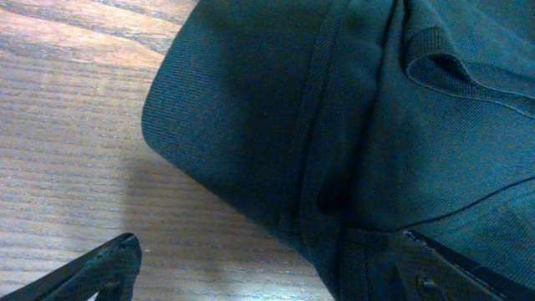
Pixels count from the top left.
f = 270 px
<question>How far off are the gripper fingertips from the dark cloth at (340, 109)? (in mm)</question>
<answer>My estimate: 61 millimeters.</answer>
